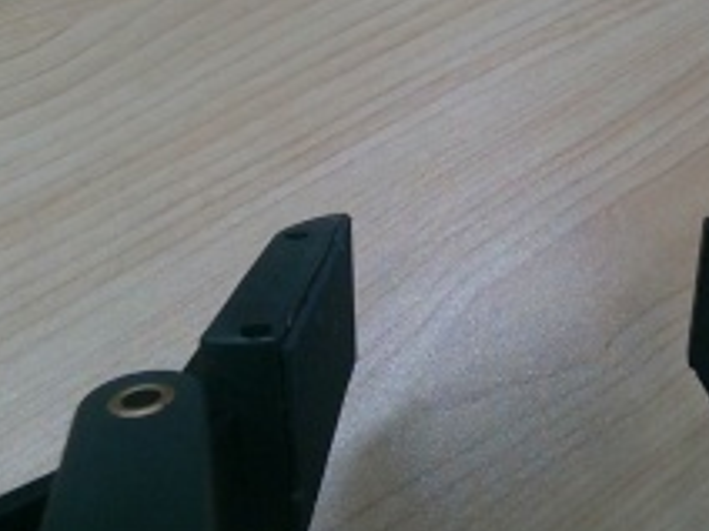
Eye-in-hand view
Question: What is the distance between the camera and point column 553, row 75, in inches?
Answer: 6.3

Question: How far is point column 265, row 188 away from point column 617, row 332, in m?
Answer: 0.075

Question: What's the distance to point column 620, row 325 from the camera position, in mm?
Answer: 125

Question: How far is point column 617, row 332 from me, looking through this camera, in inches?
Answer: 4.9

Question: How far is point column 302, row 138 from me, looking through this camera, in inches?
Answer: 6.2

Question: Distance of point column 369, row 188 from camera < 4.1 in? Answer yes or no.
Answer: No.

